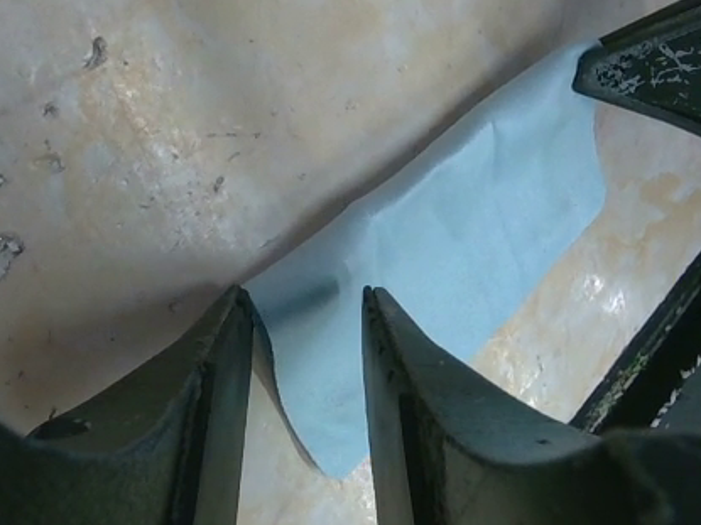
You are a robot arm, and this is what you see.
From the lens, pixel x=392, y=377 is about 9.6 centimetres away.
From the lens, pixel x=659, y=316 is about 31.2 centimetres away.
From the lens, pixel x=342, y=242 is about 16.1 centimetres away.
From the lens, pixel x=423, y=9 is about 17.5 centimetres away.
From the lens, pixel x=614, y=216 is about 24.8 centimetres away.
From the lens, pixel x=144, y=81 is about 13.1 centimetres away.
